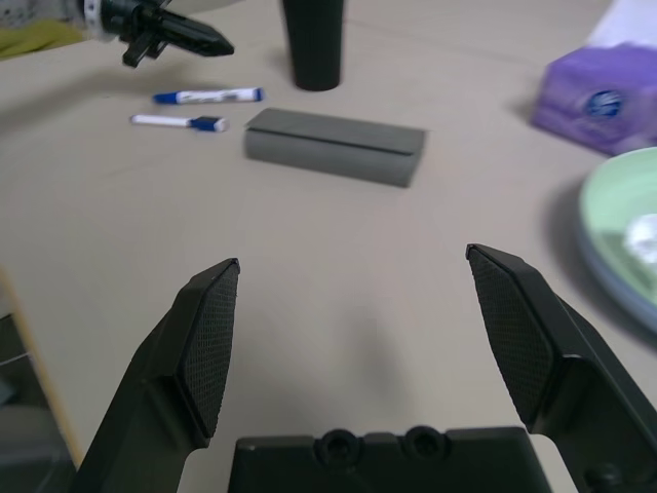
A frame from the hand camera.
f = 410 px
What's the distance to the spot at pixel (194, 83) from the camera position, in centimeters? The spot at pixel (194, 83) sits about 50.8 centimeters away.
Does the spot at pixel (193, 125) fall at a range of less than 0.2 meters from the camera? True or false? false
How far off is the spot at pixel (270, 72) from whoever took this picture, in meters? The spot at pixel (270, 72) sits about 0.528 meters away.
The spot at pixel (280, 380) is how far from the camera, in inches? 8.3 inches or so.
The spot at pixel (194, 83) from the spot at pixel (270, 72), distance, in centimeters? Roughly 9.9 centimeters in a straight line.
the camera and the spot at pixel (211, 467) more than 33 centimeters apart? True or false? false
